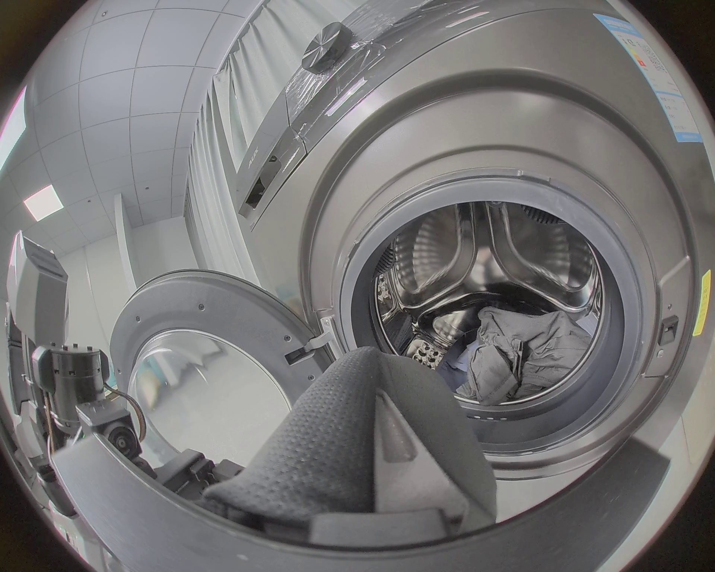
camera to the surface at column 343, row 314 distance pls

24.4 centimetres

I'm trying to figure out if the surface at column 340, row 165 or the surface at column 436, row 233 is closer to the camera. Which?

the surface at column 340, row 165

Where along the depth axis is the surface at column 520, row 177, counting from the camera?

9.1 centimetres

Does the surface at column 336, row 130 sit beyond the 21 centimetres mark from the camera?

no

Measure the surface at column 435, row 159 to the surface at column 343, row 314, straight line.

19.5 centimetres

Compute the norm of the vector from the surface at column 520, row 177 to the surface at column 436, row 233.

33.6 centimetres

What is the depth value of the surface at column 435, row 159?

12.4 centimetres

